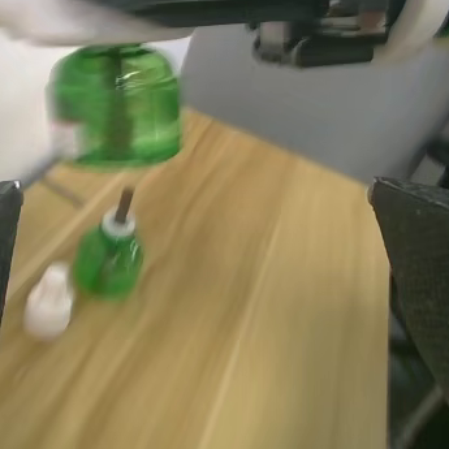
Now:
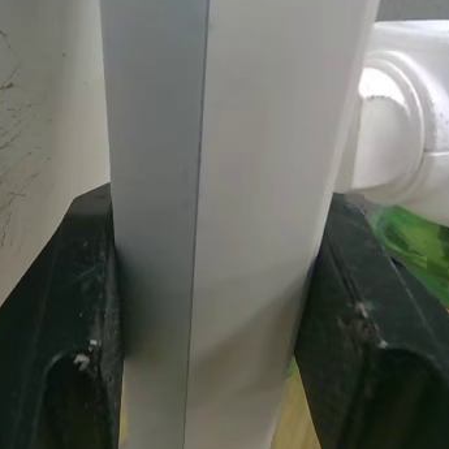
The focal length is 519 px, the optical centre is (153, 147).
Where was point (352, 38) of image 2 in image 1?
moved
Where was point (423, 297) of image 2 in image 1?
on the gripper
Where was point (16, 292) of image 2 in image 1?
on the gripper
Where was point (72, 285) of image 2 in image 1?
on the gripper
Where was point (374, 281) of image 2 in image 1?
on the gripper
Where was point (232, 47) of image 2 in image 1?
out of view
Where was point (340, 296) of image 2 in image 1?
on the gripper
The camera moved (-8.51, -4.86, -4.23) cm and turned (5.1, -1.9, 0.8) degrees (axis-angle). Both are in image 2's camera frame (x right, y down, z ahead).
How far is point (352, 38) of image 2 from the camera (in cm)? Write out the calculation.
In image 1: it moved, so can't triangulate
Estimated depth ≈ 5.8 cm
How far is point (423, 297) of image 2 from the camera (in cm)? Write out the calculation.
In image 1: it moves with the camera, so can't triangulate
Estimated depth ≈ 6.2 cm
